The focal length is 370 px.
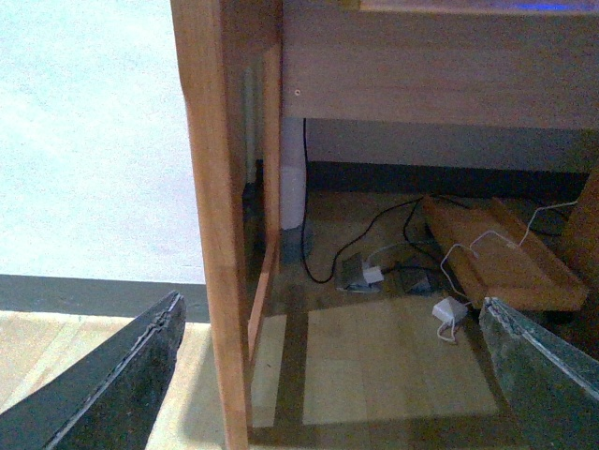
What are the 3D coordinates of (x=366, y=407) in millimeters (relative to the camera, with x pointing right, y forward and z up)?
(126, 697, -331)

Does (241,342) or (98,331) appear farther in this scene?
(98,331)

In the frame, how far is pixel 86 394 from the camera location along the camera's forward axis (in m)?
0.06

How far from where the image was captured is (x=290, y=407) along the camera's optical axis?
691 mm

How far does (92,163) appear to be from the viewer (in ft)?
2.17

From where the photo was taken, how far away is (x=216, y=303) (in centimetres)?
43.5

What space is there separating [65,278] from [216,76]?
28.19 inches

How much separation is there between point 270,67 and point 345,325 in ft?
1.88

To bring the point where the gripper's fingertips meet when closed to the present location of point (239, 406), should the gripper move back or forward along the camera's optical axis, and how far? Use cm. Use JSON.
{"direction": "forward", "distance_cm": 43.4}

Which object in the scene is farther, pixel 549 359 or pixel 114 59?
pixel 114 59

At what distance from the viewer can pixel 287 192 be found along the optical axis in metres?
0.87

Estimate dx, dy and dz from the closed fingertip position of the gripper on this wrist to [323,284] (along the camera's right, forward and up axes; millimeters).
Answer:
(55, 897, -123)

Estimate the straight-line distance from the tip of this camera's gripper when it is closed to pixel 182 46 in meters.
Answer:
0.26

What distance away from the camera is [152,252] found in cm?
76.2

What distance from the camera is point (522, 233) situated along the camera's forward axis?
3.167 feet

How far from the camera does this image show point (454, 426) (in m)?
0.67

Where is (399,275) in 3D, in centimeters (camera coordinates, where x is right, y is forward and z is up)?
(27.6, 103.1, -12.3)

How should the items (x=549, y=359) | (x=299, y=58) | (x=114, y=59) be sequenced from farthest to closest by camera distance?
(x=299, y=58) > (x=114, y=59) > (x=549, y=359)

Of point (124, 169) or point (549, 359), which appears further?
point (124, 169)

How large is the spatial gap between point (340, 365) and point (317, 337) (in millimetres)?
86

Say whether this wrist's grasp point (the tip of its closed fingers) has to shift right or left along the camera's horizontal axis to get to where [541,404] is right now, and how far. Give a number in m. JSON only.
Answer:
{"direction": "right", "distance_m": 0.044}

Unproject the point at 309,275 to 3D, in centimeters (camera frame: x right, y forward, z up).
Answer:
(2.7, 101.6, -12.1)

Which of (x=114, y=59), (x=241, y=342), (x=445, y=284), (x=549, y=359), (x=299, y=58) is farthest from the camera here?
(x=445, y=284)

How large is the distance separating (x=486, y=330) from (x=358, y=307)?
2.774 feet

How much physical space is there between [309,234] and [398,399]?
0.54 m

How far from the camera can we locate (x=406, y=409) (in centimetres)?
69.5

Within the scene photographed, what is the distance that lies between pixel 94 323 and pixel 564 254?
3.747ft
